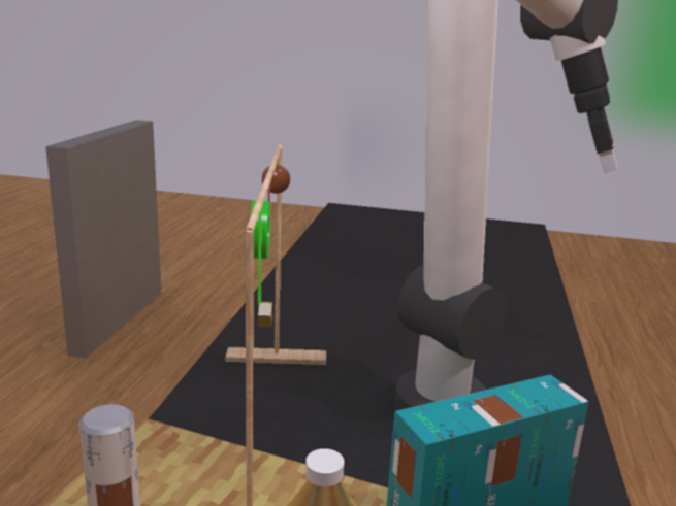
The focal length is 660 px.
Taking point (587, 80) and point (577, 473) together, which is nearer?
point (577, 473)

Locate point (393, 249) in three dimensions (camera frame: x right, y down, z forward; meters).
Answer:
(0.135, -0.007, 1.605)

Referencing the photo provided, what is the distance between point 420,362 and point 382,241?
0.755 m

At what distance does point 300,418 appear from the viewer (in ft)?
3.039

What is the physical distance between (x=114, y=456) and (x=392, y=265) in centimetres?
92.3

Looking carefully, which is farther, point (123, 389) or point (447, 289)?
point (123, 389)

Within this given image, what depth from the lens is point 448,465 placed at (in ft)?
2.131

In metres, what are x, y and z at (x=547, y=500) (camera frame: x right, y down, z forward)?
(0.233, 0.276, 0.738)

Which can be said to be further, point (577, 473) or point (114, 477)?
point (577, 473)

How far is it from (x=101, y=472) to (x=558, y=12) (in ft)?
2.753

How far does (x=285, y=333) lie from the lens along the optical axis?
3.831 ft

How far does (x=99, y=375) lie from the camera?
274.5cm

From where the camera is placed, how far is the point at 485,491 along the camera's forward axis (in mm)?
687

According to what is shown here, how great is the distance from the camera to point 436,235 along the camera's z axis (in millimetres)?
836

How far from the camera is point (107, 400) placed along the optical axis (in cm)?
257.8

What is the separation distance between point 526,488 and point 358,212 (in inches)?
48.72

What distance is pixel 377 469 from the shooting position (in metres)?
0.831
